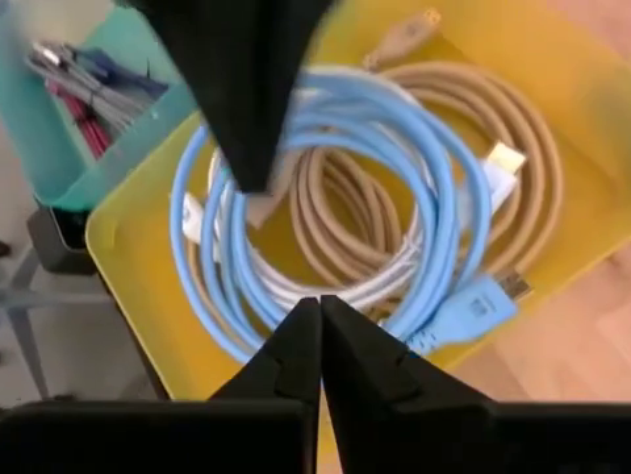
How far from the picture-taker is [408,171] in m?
0.198

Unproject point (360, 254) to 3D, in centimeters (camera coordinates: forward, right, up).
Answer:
(23.4, 2.4, -1.0)

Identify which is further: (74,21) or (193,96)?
(74,21)

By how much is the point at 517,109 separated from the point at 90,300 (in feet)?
4.531

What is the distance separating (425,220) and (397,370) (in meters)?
0.132

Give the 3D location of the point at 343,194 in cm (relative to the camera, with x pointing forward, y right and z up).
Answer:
(26.1, 1.6, 2.6)

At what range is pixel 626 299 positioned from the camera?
0.738 feet

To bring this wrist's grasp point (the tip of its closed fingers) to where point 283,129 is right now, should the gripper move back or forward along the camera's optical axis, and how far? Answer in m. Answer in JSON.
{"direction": "forward", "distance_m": 0.034}

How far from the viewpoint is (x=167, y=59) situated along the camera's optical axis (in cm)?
32.5

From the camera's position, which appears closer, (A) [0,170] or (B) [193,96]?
(B) [193,96]

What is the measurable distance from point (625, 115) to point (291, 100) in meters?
0.181

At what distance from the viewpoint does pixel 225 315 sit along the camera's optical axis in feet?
0.714

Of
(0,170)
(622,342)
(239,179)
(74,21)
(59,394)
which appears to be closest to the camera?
(239,179)

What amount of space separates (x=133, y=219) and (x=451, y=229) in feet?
0.646

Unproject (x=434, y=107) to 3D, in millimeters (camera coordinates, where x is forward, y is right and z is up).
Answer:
(262, 70, 78)

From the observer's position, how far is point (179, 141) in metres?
0.243

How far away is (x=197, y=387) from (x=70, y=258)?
0.403 feet

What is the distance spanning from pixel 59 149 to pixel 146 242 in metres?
0.114

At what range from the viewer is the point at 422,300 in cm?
18.3

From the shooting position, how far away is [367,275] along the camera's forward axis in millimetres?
232

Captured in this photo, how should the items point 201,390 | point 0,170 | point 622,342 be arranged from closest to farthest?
point 622,342
point 201,390
point 0,170

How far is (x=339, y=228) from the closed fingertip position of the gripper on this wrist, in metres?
0.133

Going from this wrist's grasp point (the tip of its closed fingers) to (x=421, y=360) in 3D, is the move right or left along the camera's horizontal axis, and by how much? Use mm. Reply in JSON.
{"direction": "right", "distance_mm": 17}

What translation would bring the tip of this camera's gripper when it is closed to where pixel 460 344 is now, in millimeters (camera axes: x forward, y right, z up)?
(83, 63, -28)

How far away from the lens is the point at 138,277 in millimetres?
276

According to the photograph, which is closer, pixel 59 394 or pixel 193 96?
pixel 193 96

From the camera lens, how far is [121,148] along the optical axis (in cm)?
24.9
